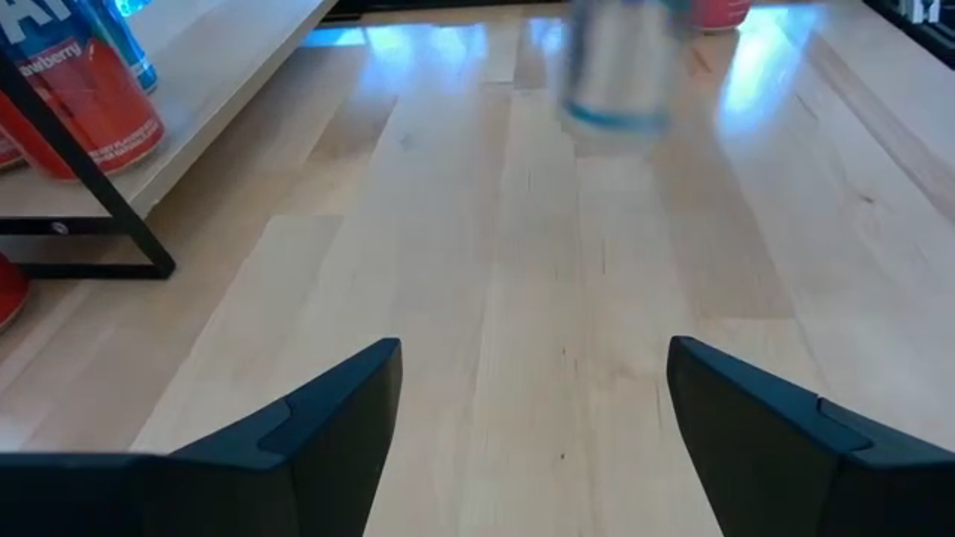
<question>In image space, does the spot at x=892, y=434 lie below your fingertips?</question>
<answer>Yes.</answer>
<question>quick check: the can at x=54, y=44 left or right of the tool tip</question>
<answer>The can at x=54, y=44? left.</answer>
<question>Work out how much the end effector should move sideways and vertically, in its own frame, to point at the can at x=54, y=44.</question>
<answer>You'd move 0.199 m to the left and 0.079 m up.</answer>
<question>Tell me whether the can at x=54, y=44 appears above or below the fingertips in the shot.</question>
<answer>The can at x=54, y=44 appears above the fingertips in the shot.</answer>
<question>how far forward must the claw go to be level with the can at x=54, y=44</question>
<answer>Approximately 0.136 m.</answer>
